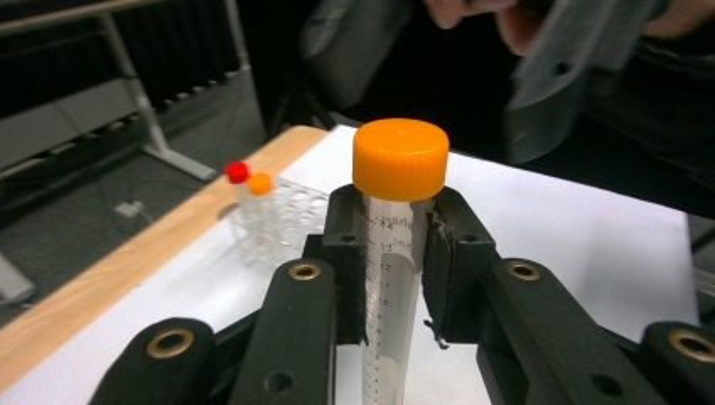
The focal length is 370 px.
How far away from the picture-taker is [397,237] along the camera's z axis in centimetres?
8.0

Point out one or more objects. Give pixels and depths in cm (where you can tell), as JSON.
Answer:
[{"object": "clear plastic tube", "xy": [388, 286]}, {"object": "chunky orange screw cap", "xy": [402, 157], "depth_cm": 7.0}]

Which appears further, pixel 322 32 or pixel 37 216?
pixel 37 216

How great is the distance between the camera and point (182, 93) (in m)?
2.26

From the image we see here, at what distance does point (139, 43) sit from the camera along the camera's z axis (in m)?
1.96

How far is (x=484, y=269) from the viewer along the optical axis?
0.222 feet

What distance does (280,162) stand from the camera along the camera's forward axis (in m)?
0.59

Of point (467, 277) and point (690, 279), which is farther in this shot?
point (690, 279)

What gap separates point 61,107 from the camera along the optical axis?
1366 mm

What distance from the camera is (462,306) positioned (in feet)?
0.23

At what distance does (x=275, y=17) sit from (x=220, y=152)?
0.71 metres

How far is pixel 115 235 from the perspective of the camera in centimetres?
136.5

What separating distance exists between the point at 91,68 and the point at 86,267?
106.9cm

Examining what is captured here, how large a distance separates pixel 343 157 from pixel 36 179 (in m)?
1.81

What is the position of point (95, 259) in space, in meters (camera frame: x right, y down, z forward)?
(-0.917, 0.200, 1.275)

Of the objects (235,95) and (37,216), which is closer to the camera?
(37,216)

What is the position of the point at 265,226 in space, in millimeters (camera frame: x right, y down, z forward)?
(-86, 24, 350)

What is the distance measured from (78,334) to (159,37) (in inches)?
85.11
